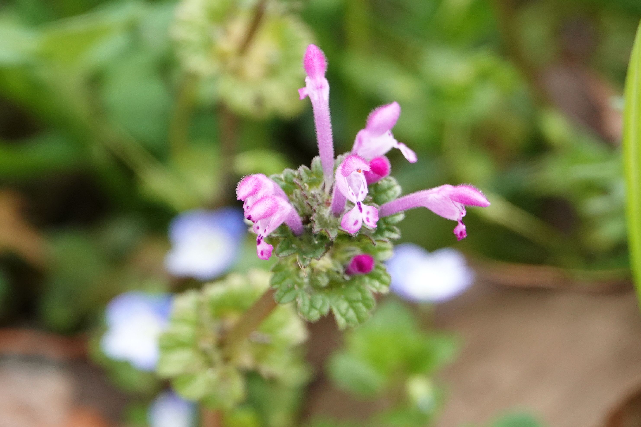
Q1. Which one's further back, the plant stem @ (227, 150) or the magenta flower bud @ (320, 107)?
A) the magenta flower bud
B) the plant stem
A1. B) the plant stem

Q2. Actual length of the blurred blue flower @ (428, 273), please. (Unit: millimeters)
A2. 12 millimeters.

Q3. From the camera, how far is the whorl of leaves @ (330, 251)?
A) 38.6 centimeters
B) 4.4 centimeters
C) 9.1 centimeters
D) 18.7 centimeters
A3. C) 9.1 centimeters

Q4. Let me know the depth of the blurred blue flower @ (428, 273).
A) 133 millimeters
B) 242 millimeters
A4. A) 133 millimeters

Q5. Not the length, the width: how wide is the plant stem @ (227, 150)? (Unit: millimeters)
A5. 2 millimeters.

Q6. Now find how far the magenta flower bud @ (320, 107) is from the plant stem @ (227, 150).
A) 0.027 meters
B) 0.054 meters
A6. B) 0.054 meters

